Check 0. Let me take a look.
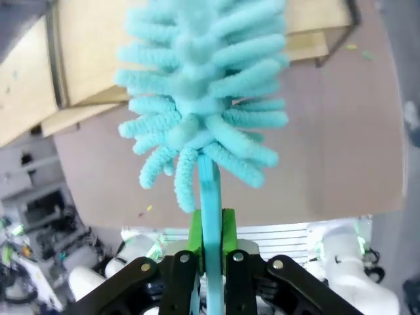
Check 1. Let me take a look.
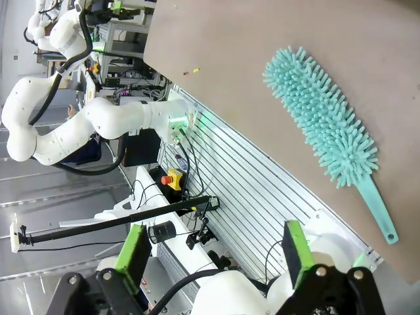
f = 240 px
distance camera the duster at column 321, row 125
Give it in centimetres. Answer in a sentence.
The duster at column 321, row 125 appears at a camera distance of 38.5 cm.

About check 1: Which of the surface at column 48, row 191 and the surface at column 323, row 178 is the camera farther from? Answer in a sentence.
Of the surface at column 48, row 191 and the surface at column 323, row 178, the more distant from the viewpoint is the surface at column 48, row 191.

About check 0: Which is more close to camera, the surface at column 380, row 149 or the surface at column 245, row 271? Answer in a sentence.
Comparing the surface at column 380, row 149 and the surface at column 245, row 271, the smaller distance from the camera belongs to the surface at column 245, row 271.

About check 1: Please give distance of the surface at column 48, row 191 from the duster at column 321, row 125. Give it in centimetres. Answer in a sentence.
The segment joining the surface at column 48, row 191 and the duster at column 321, row 125 has a length of 432.9 cm.

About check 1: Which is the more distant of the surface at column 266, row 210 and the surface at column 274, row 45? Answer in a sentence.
Ranking the surface at column 266, row 210 and the surface at column 274, row 45 by depth, the farther comes out as the surface at column 266, row 210.

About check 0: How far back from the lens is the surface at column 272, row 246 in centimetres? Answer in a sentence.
The distance from the camera to the surface at column 272, row 246 is 81.7 cm.

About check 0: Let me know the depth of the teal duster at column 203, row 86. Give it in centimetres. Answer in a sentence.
The camera depth at the teal duster at column 203, row 86 is 9.4 cm.

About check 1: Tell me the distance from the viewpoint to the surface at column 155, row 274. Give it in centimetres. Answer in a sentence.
Measured from the camera, the surface at column 155, row 274 is 104.6 cm away.

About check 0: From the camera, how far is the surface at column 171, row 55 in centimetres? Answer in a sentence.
In camera coordinates, the surface at column 171, row 55 has a depth of 9.5 cm.

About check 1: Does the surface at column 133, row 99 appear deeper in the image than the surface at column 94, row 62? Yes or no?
yes

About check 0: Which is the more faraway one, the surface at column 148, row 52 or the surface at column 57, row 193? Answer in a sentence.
Out of the surface at column 148, row 52 and the surface at column 57, row 193, the one further from the camera is the surface at column 57, row 193.

